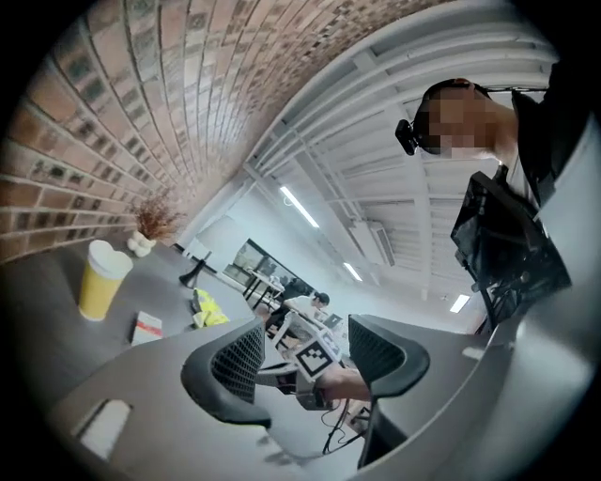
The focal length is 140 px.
1. I need to know if the spot at (264,207) is closer than 8.8 meters to the camera.
Yes.
2. Checking: how far is the spot at (210,319) from the spot at (391,120)?
1.88 meters.
3. I need to know which is nearer the camera, the spot at (206,270) or the spot at (391,120).
The spot at (391,120).
4. Camera distance of the spot at (371,182)?
2.04 meters.
